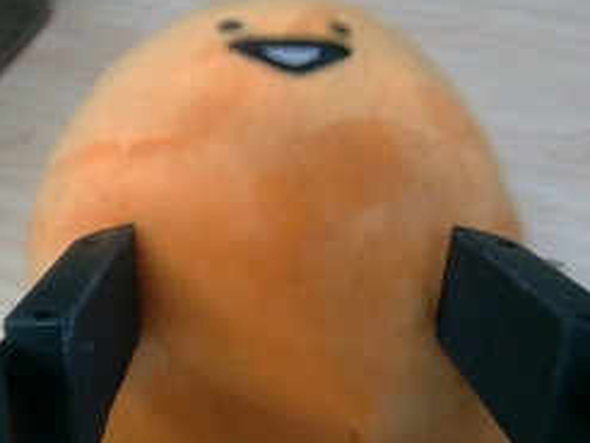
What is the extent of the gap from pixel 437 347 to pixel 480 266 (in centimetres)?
3.0

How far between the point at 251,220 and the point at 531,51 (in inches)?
7.45

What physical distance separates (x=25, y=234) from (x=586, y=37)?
0.852 ft

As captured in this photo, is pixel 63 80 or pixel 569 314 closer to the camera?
pixel 569 314

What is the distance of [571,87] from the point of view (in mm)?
235

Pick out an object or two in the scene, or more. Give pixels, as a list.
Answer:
- orange plush toy [295,193]

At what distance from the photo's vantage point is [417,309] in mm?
118

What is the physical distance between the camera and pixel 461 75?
0.792 feet

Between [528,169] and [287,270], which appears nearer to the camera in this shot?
[287,270]

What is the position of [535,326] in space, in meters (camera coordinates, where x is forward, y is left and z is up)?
(0.078, -0.034, -0.015)

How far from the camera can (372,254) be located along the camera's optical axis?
0.389ft

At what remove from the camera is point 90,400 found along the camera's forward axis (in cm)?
7.0

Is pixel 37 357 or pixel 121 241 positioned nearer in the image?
pixel 37 357

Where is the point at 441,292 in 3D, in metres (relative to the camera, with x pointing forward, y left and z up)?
(0.116, -0.031, -0.015)

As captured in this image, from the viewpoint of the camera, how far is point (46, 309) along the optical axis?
6.7 centimetres

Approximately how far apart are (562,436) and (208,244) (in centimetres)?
7.0

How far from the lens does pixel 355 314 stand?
114mm

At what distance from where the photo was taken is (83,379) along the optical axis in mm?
68
